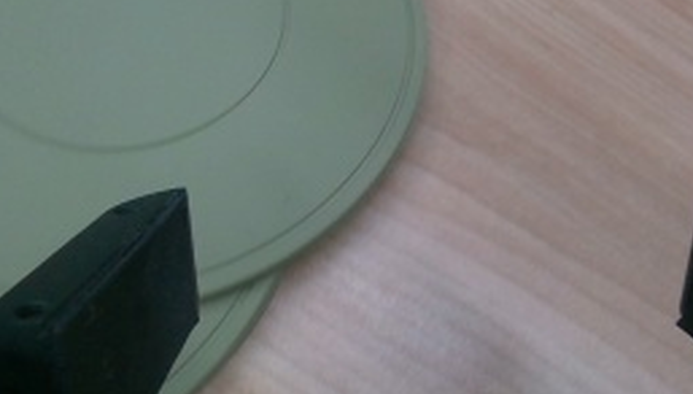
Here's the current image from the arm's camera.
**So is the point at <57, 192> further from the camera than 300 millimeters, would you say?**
No.

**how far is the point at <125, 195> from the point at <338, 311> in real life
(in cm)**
5.9 centimeters.

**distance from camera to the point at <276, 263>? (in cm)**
14.4 centimeters.

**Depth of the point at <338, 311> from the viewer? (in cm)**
14.8 centimeters.

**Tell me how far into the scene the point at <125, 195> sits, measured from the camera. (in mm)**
145 millimeters.

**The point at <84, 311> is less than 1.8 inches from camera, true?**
No.

